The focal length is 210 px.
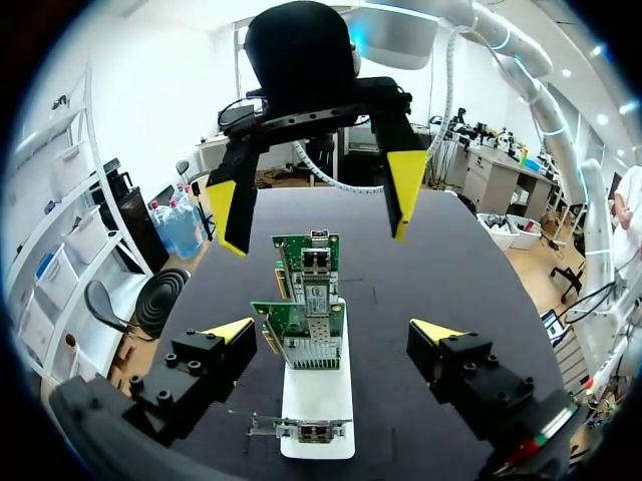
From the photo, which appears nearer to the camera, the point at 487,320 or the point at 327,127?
the point at 327,127

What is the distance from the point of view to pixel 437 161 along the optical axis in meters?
2.285

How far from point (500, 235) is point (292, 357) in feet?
6.328

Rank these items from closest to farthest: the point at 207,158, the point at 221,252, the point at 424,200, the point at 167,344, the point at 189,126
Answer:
the point at 167,344 → the point at 221,252 → the point at 424,200 → the point at 189,126 → the point at 207,158

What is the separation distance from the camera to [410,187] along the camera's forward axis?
0.327 ft

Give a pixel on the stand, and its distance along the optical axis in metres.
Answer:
[316, 397], 0.194 metres

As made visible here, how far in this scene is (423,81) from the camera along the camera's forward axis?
78.97 inches

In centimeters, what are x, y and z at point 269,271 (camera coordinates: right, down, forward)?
(-11.0, 4.6, 36.4)

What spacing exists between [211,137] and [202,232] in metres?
1.586

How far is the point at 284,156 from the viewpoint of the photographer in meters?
2.817

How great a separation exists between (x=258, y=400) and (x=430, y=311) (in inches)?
10.78

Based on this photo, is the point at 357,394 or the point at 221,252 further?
the point at 221,252

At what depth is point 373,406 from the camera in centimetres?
18.9

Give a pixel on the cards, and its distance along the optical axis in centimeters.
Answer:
(301, 335), 16.0 centimeters

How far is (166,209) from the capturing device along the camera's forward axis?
1.391 metres

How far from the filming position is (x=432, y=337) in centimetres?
8.3

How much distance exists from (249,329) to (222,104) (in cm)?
352.6

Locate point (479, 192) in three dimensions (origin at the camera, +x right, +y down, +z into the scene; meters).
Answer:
(1.355, -0.475, 1.530)

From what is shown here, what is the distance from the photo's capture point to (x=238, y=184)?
114 millimetres
